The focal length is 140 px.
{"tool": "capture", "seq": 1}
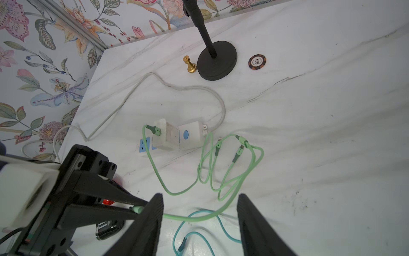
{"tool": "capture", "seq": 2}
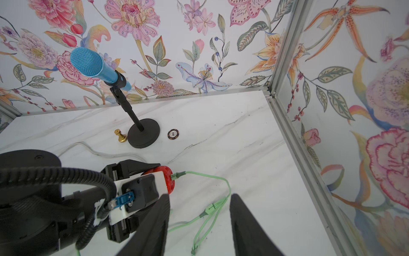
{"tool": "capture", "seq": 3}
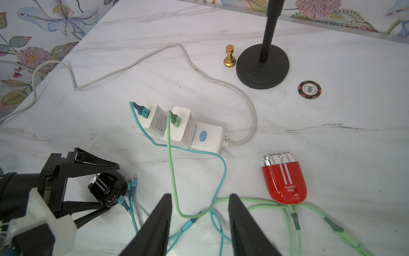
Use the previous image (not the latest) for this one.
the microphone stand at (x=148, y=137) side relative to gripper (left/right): left
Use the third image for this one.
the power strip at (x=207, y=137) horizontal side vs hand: right
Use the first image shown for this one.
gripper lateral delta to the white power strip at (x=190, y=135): left by 0.9 inches
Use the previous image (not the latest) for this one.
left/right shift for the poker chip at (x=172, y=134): left by 3.8 inches
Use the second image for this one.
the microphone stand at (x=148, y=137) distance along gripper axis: 13.6 inches
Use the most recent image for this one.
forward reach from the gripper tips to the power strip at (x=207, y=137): 6.6 inches
